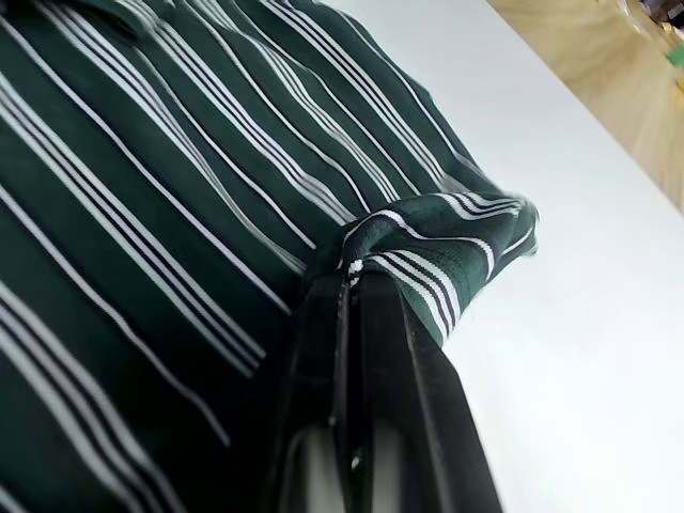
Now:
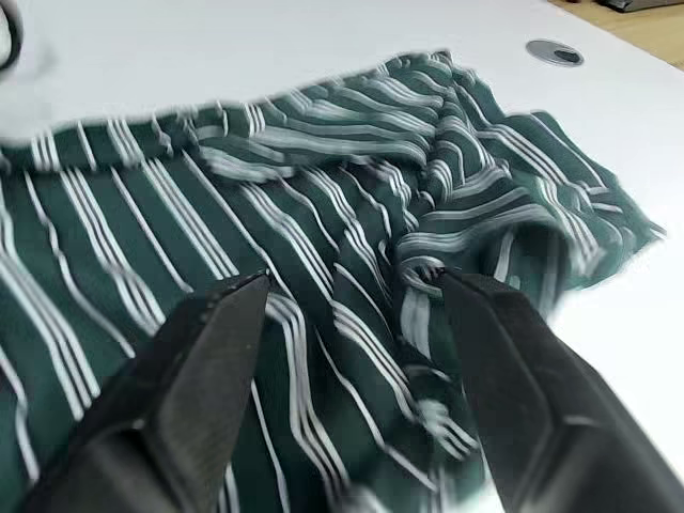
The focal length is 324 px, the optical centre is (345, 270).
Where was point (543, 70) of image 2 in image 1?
out of view
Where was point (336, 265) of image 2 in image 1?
moved
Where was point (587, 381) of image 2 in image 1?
on the gripper
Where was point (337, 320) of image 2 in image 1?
moved
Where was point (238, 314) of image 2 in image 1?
on the gripper
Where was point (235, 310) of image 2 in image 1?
on the gripper
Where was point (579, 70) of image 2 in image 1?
out of view
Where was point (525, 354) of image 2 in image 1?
on the gripper
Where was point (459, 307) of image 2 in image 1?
on the gripper
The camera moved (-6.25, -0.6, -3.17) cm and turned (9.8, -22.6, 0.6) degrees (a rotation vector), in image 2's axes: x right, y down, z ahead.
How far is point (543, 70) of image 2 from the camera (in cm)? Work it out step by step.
In image 1: out of view, so can't triangulate
Depth ≈ 31.2 cm
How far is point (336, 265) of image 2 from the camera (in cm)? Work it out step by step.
In image 1: it moved, so can't triangulate
Depth ≈ 15.1 cm
